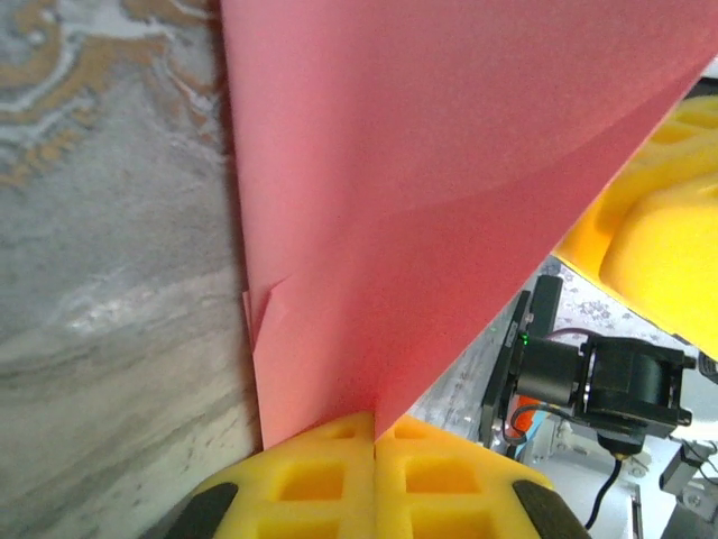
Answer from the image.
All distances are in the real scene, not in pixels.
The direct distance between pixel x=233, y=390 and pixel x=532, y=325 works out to 0.567 m.
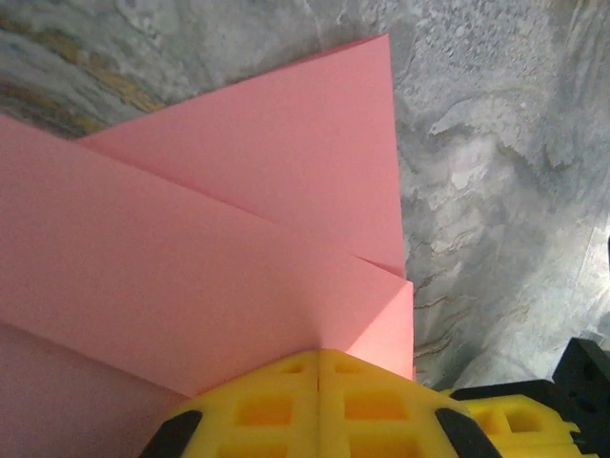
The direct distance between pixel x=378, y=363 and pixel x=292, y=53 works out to 0.085 m.
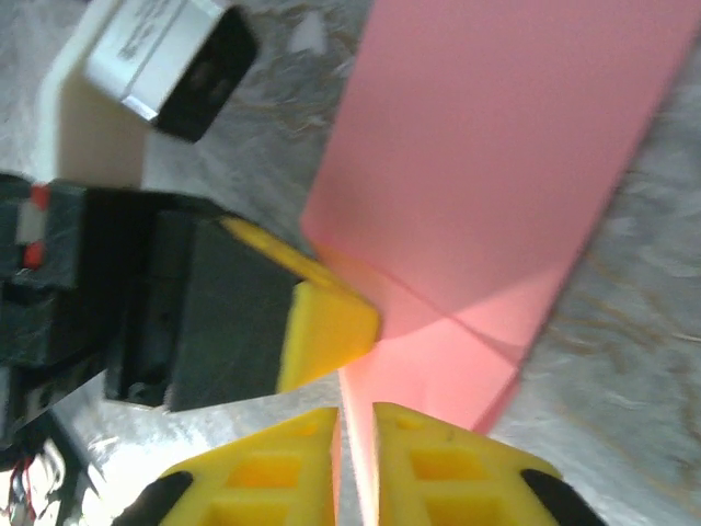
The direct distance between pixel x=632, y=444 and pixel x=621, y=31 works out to 0.107 m.
